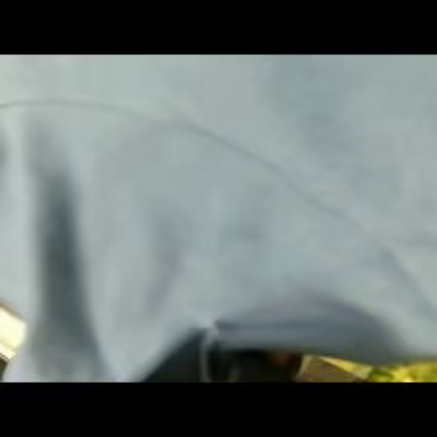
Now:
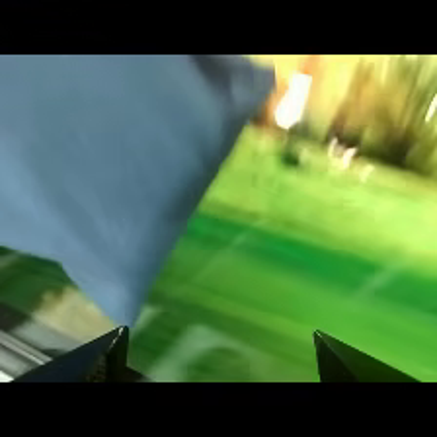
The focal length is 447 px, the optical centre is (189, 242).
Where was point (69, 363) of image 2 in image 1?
on the gripper
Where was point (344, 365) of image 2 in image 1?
on the gripper
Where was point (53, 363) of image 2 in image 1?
on the gripper
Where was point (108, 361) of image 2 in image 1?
on the gripper
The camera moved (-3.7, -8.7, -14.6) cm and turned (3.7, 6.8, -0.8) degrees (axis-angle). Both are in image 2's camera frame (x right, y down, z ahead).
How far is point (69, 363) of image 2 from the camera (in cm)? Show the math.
Same point in image 1: it moves with the camera, so can't triangulate
Depth by eye ≈ 14.8 cm
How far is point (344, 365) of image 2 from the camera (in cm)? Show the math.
Same point in image 1: it moves with the camera, so can't triangulate
Depth by eye ≈ 15.7 cm
